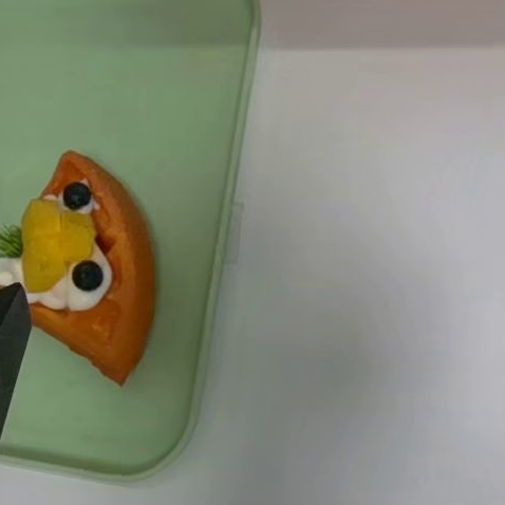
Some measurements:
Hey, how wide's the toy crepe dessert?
~6.9cm
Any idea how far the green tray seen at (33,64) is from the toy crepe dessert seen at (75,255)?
~15.6cm
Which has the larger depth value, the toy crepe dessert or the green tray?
the green tray
